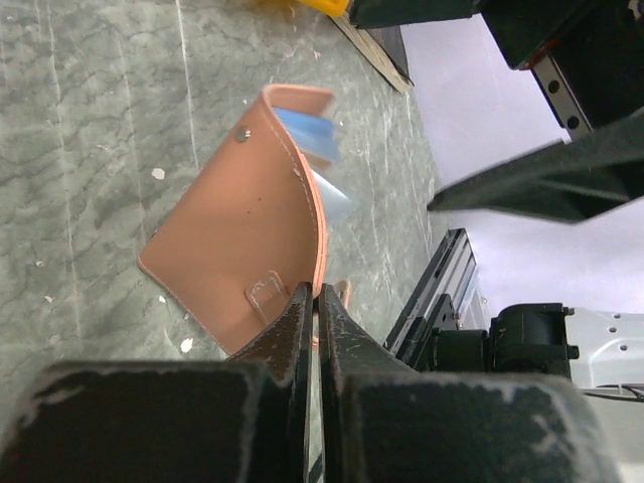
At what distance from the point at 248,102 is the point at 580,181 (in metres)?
0.218

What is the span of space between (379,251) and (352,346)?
13.17 inches

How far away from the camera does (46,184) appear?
0.556 feet

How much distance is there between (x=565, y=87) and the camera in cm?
18.2

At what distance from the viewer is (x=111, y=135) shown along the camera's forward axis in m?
0.196

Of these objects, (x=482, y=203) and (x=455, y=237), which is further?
(x=455, y=237)

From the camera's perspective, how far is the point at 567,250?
632mm

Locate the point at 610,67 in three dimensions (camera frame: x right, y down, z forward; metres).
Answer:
(0.125, -0.076, 0.169)

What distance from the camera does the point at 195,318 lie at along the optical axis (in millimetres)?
208

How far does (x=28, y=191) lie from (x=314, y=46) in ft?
0.959

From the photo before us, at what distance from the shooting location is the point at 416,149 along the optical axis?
0.561 m

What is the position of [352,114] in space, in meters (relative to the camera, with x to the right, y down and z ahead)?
(0.034, -0.137, 0.417)

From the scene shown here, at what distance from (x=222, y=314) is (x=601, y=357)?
0.338 metres

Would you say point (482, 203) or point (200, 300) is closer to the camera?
point (482, 203)

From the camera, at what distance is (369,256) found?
39.6cm

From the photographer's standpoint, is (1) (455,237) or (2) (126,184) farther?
(1) (455,237)

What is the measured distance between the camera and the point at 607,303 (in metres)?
0.635

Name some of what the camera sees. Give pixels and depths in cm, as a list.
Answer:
- card holder (231,242): 17.1 cm
